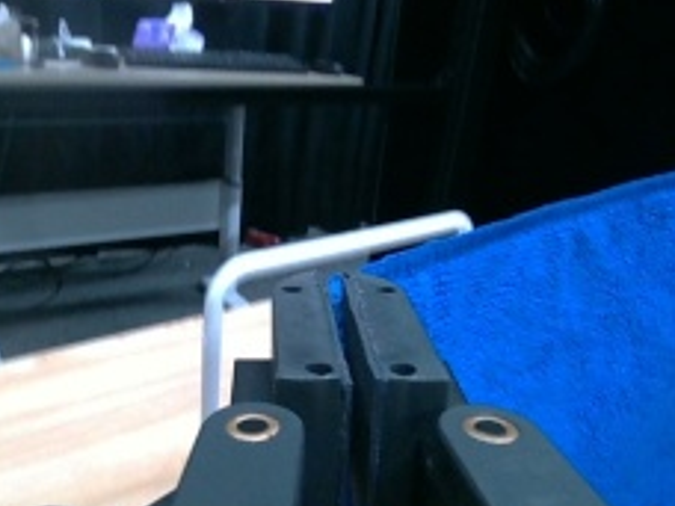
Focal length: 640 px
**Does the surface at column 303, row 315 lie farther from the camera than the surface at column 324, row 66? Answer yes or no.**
No.

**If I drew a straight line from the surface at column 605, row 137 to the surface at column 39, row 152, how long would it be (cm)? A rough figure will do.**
155

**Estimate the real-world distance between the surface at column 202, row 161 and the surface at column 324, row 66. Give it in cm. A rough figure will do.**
79

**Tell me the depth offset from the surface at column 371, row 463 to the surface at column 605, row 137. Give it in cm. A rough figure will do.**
136

